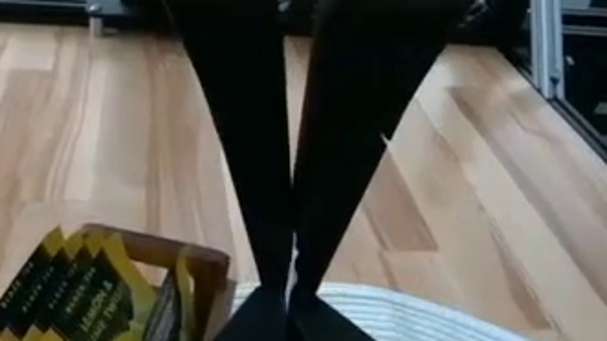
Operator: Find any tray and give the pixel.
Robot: (198, 272)
